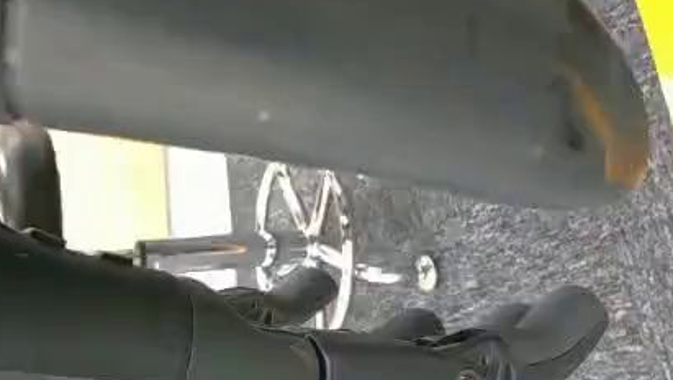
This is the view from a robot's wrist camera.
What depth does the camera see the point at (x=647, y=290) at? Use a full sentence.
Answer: From the look of it, the point at (x=647, y=290) is 63.7 cm from the camera.
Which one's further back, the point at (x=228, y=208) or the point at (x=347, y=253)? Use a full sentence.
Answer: Comparing the point at (x=228, y=208) with the point at (x=347, y=253), the object at greater depth is the point at (x=228, y=208).
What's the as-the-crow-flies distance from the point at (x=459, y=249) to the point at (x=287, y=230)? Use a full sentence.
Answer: Taking depth into account, the point at (x=459, y=249) and the point at (x=287, y=230) are 38.3 cm apart.
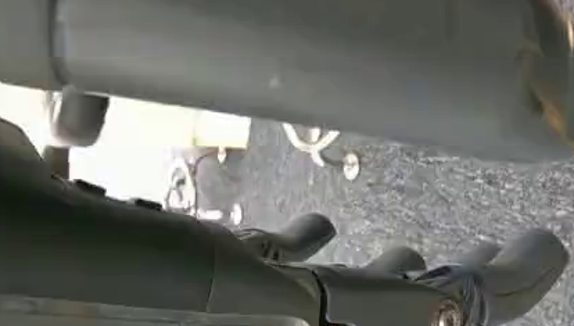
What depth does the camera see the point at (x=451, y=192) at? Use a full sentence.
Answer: From the look of it, the point at (x=451, y=192) is 82.4 cm from the camera.
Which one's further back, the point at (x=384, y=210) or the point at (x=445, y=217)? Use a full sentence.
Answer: Comparing the point at (x=384, y=210) with the point at (x=445, y=217), the object at greater depth is the point at (x=384, y=210).
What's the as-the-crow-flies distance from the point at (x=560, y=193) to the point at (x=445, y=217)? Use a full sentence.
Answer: Taking depth into account, the point at (x=560, y=193) and the point at (x=445, y=217) are 20.1 cm apart.
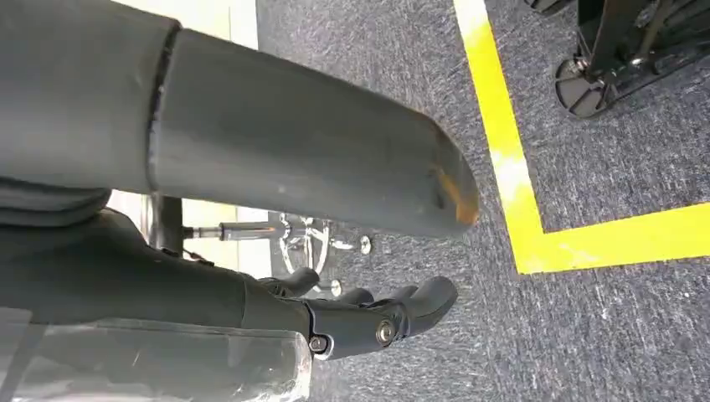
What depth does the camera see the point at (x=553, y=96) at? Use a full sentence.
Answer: From the look of it, the point at (x=553, y=96) is 55.6 cm from the camera.
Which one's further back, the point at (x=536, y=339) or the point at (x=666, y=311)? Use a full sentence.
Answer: Comparing the point at (x=536, y=339) with the point at (x=666, y=311), the object at greater depth is the point at (x=536, y=339).
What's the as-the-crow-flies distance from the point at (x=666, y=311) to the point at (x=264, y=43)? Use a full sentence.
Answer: Taking depth into account, the point at (x=666, y=311) and the point at (x=264, y=43) are 158.4 cm apart.
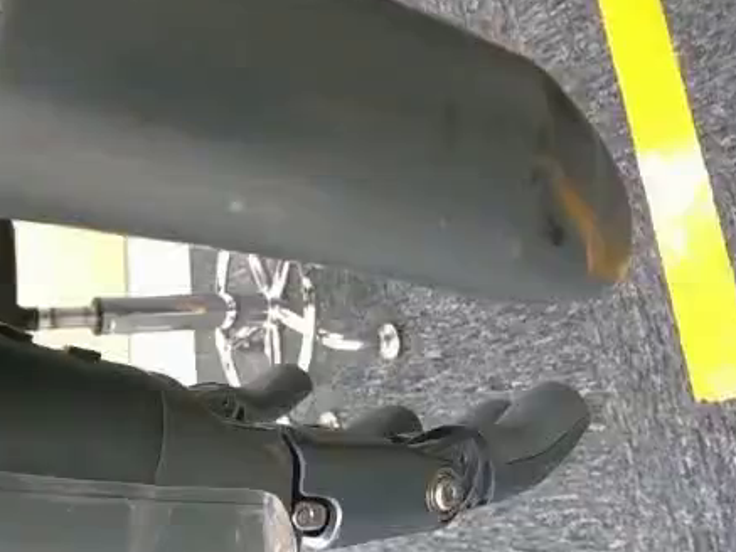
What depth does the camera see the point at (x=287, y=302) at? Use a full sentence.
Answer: From the look of it, the point at (x=287, y=302) is 106.4 cm from the camera.
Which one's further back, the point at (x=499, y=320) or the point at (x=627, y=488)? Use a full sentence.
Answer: Comparing the point at (x=499, y=320) with the point at (x=627, y=488), the object at greater depth is the point at (x=499, y=320).
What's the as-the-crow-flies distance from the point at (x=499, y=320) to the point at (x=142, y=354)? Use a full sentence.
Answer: Taking depth into account, the point at (x=499, y=320) and the point at (x=142, y=354) are 79.1 cm apart.
